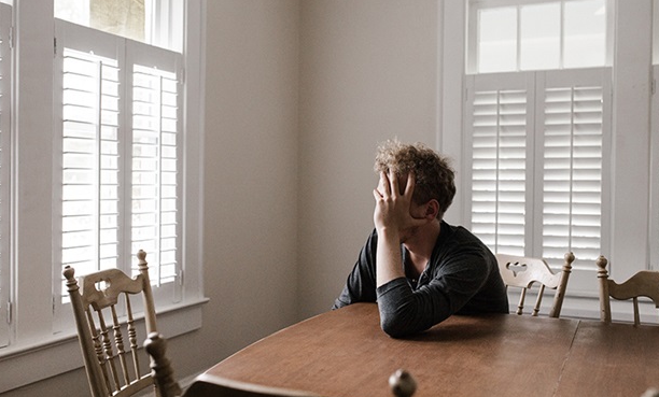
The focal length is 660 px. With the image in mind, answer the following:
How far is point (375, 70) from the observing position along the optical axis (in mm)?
3838

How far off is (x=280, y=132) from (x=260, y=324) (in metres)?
1.11

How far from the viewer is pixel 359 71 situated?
153 inches

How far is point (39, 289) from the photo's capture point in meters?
2.32

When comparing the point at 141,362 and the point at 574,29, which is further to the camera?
the point at 574,29

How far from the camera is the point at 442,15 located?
12.0 ft

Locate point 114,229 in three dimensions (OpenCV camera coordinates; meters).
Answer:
(-0.85, 0.12, 2.62)

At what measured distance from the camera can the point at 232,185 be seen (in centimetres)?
342

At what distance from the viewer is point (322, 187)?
3979mm

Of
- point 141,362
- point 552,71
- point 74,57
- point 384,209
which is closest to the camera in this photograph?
point 384,209

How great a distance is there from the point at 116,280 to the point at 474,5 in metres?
2.56

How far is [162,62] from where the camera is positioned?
288 centimetres

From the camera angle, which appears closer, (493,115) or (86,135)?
(86,135)

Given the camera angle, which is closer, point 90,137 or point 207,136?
point 90,137

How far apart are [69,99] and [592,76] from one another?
249 cm

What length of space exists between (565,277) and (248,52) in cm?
205

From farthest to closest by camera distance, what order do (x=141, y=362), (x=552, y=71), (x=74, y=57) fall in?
(x=552, y=71), (x=141, y=362), (x=74, y=57)

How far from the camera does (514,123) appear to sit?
3.50m

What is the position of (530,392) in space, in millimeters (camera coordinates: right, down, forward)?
(413, 399, 1354)

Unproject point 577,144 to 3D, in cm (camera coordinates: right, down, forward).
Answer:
(127, -28, 338)

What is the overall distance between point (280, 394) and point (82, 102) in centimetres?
191

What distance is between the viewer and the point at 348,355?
1610mm

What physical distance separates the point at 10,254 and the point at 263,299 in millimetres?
1702
